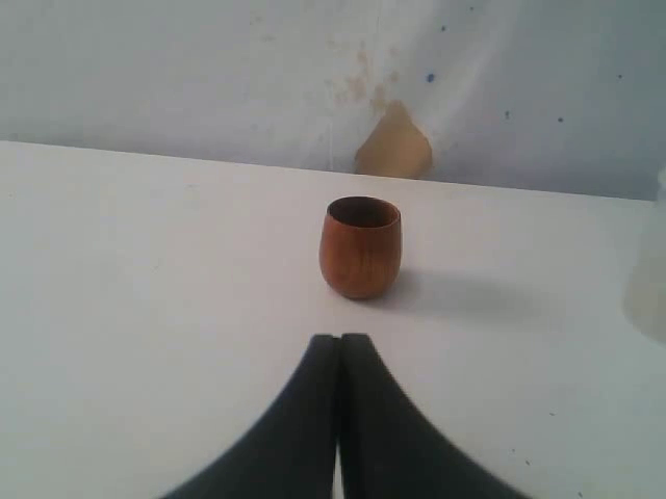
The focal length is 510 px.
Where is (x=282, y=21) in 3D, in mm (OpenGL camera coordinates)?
(-64, 269, -674)

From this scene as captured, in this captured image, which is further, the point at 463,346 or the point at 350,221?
the point at 350,221

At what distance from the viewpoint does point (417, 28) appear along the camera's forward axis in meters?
0.66

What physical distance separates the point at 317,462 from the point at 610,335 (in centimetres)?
44.1

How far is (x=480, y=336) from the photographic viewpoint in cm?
42.4

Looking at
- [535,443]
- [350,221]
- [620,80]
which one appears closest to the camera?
[535,443]

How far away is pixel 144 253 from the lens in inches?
20.15

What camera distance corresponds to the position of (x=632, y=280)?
18.05 inches

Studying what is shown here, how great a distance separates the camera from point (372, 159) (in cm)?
75.2

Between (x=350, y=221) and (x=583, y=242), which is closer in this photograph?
(x=350, y=221)

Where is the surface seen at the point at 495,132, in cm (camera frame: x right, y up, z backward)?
(22.8, 13.1, -71.2)

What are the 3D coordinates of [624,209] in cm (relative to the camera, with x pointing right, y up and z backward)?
(38.6, 2.3, -68.0)

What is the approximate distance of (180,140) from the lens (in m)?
0.77

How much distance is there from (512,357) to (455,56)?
1.378 ft

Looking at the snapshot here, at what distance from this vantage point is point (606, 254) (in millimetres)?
566

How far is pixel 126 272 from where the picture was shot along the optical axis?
0.48 meters

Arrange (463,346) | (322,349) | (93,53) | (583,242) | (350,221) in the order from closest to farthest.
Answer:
(322,349) → (463,346) → (350,221) → (583,242) → (93,53)

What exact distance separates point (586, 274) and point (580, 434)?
0.22 m

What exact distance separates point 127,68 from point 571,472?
0.70m

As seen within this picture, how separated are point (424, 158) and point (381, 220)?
1.008ft

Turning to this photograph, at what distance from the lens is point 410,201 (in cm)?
67.0

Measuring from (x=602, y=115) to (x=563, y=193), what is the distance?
112 mm

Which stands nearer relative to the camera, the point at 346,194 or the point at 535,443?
the point at 535,443
